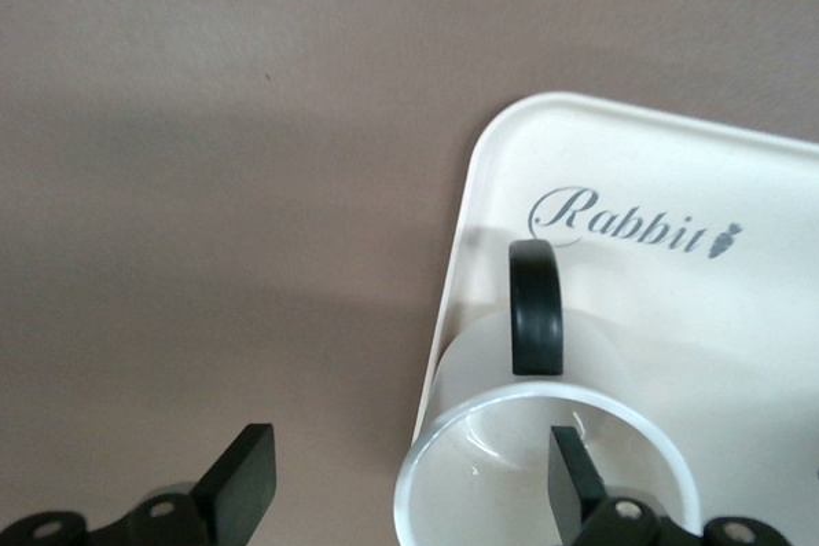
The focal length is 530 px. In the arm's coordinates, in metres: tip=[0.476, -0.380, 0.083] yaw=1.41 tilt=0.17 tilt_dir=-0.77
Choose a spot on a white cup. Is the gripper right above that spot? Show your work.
White cup: pixel (474, 384)
Where the gripper would land: (411, 458)
Offset right in the picture ≈ 0.019 m
Offset up in the picture ≈ 0.019 m
Picture right, in the arm's axes = (cos(yaw), sin(yaw)) = (cos(1.41), sin(1.41)) = (0.160, 0.987)
Picture up, in the arm's axes = (-sin(yaw), cos(yaw)) = (-0.987, 0.160)
Move = offset right × picture right + offset up × picture up = 0.019 × (0.160, 0.987) + 0.019 × (-0.987, 0.160) = (-0.016, 0.022) m
New position = tip + move = (0.476, -0.380) + (-0.016, 0.022) = (0.460, -0.358) m
Length of the move = √((-0.016)² + 0.022²) = 0.027 m
Lined up (within 0.02 m)? 0.027 ≥ 0.02, so no
